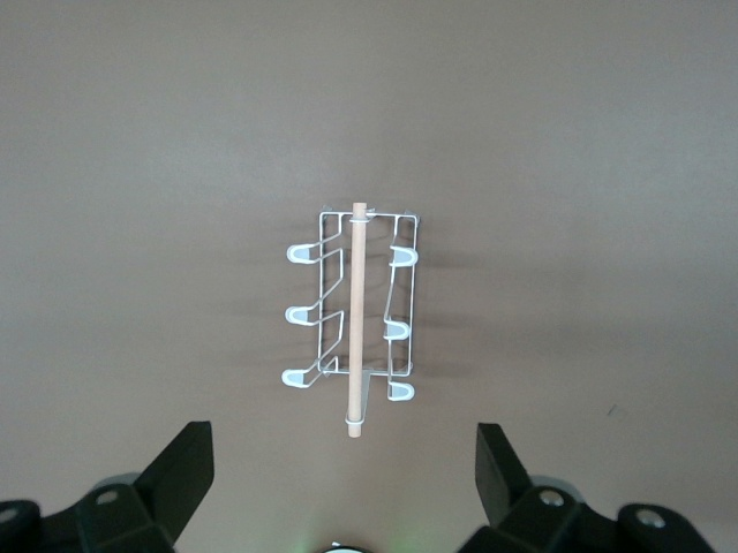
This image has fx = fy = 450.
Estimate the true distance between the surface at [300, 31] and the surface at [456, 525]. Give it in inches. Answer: 29.5 inches
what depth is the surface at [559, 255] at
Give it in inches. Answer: 24.0 inches
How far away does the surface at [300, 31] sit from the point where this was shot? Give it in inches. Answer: 22.9 inches
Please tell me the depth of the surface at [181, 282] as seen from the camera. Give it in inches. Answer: 25.5 inches
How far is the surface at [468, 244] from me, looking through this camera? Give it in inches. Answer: 24.2 inches
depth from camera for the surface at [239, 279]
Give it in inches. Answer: 25.3 inches
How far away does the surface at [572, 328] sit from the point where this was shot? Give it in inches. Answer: 24.7 inches
